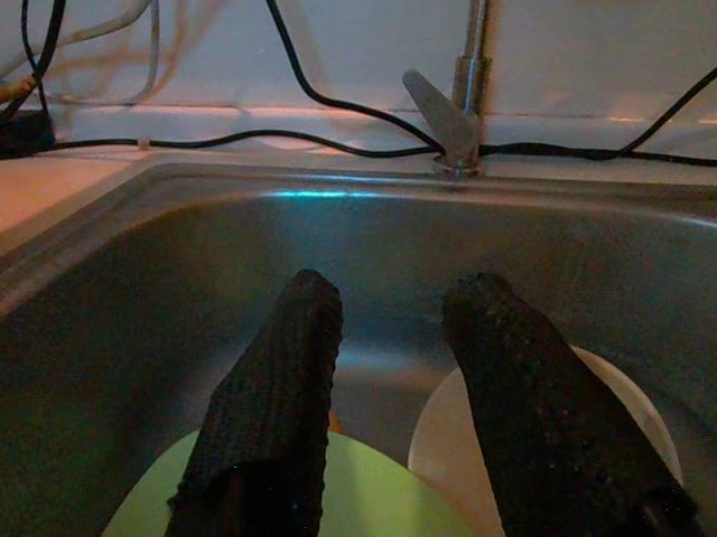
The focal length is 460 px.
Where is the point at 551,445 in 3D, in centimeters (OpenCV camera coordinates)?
(2.6, 2.4, 6.0)

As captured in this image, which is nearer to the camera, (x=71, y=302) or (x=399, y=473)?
(x=71, y=302)

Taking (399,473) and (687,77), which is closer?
(399,473)

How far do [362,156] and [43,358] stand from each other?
0.284m

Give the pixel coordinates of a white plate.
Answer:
(439, 442)

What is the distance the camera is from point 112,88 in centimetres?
42.2

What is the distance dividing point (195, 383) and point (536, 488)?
0.330m

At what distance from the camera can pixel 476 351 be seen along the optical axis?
8.4 cm

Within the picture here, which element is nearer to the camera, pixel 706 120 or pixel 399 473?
pixel 399 473

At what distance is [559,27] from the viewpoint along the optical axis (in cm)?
36.0

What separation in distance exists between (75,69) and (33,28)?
41 millimetres

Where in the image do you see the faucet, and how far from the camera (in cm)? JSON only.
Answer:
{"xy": [465, 101], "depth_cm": 34.3}

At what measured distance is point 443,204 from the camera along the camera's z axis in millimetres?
346

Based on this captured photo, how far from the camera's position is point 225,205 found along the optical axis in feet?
1.126

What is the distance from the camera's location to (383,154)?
0.403 metres

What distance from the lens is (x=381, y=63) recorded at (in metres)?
0.382

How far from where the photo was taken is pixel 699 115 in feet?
1.238

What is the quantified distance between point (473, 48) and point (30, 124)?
15.61 inches

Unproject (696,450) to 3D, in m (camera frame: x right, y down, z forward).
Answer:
(0.247, 0.136, 0.326)
